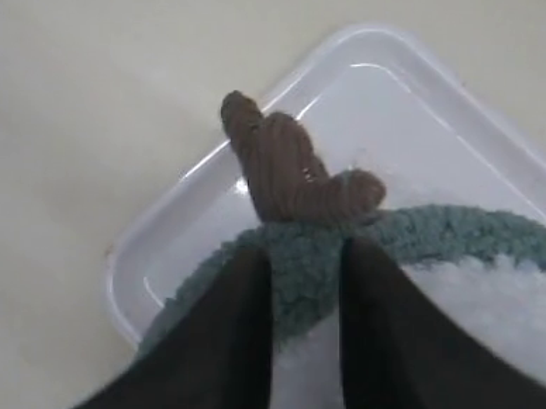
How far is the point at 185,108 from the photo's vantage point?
340mm

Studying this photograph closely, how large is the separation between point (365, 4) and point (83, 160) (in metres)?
0.160

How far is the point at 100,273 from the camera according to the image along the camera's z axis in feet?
1.098

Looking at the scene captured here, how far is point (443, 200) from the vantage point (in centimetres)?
32.8

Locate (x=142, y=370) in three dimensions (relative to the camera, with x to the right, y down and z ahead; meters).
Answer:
(-0.014, 0.018, 0.079)

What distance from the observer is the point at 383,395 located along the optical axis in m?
0.080

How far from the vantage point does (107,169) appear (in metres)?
0.339

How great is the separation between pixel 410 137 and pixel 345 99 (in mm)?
36

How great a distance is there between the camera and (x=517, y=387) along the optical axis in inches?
2.85

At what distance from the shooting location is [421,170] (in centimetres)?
33.0

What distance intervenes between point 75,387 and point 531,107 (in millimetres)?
250

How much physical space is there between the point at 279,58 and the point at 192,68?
44 mm

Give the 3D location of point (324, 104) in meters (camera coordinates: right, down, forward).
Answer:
(0.025, -0.049, 0.336)

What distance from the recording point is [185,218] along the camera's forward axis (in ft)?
1.096

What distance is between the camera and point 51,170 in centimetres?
34.1

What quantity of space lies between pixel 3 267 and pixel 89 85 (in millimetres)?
97

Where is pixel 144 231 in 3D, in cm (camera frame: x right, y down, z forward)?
(-6.1, 1.2, 33.4)

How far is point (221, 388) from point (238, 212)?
0.260 metres
